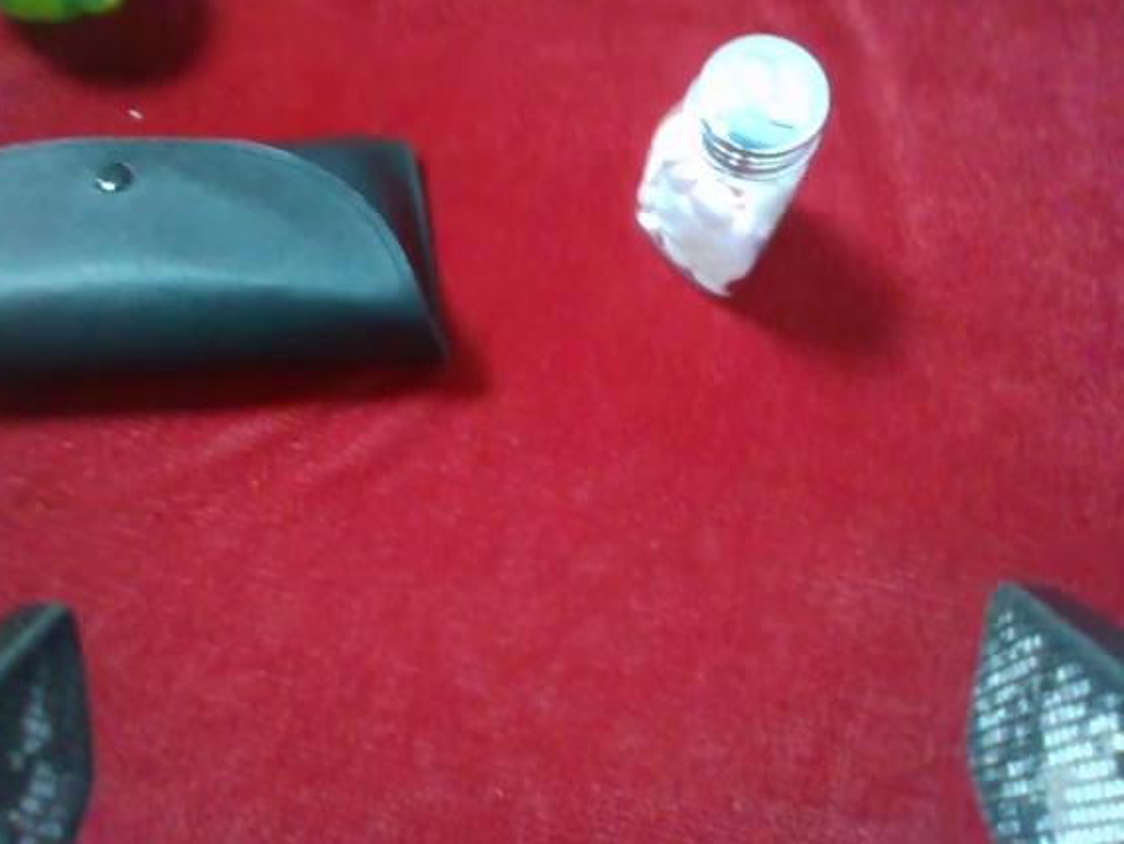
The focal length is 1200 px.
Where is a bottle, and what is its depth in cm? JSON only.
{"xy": [732, 152], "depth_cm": 28.8}
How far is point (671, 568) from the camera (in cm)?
34.0
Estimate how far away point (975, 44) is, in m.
0.383
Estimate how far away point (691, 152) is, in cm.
30.3
